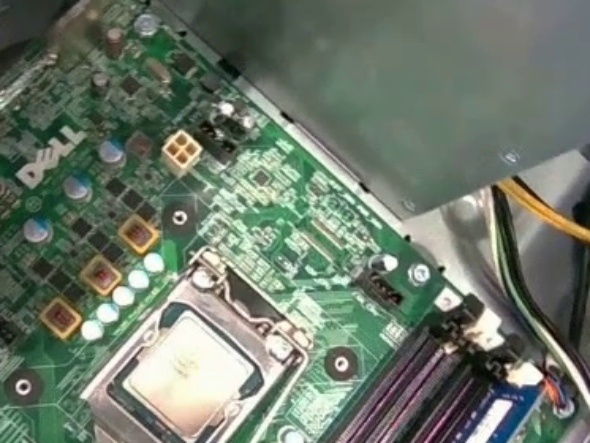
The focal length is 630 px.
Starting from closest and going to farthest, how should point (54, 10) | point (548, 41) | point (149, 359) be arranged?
point (548, 41) → point (54, 10) → point (149, 359)

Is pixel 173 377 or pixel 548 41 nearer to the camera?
pixel 548 41

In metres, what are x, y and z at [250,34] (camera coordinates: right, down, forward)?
(-0.015, -0.062, 0.211)

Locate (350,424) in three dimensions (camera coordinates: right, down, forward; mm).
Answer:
(18, 68, 209)

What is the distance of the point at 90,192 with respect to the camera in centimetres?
20.6

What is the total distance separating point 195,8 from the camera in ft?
0.726

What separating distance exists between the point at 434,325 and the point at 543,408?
57mm

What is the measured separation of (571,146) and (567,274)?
0.120 m

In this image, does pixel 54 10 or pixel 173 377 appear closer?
pixel 54 10

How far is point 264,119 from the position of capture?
0.748 ft

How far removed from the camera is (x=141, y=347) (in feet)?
0.646

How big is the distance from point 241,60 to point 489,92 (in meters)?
0.100

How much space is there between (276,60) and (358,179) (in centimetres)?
5.5

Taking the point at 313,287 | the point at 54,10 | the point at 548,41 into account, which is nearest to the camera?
the point at 548,41

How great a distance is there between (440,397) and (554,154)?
9.7 cm

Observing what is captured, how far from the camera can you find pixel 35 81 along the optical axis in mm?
209

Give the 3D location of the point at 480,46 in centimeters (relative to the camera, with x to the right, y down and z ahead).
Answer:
(4.2, -4.0, 14.9)

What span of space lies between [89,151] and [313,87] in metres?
0.079

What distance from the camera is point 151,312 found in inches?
7.92

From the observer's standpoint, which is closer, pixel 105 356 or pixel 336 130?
pixel 105 356

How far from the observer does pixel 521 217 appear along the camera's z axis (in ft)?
0.849

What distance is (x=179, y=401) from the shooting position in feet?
0.643

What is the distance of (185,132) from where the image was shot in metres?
0.207
